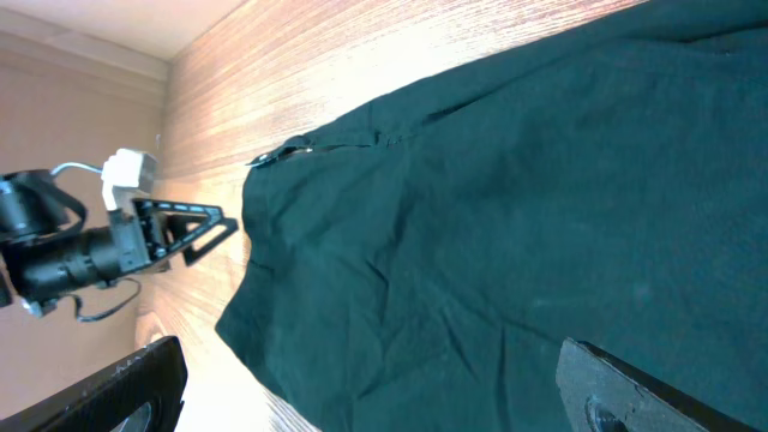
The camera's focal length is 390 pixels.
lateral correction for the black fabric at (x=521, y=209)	8.3 centimetres to the right.
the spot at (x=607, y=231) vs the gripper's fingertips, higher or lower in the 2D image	Higher.
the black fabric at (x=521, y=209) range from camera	23.3 centimetres.
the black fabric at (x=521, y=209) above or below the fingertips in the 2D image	Above.
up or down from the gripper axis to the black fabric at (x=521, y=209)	Down.
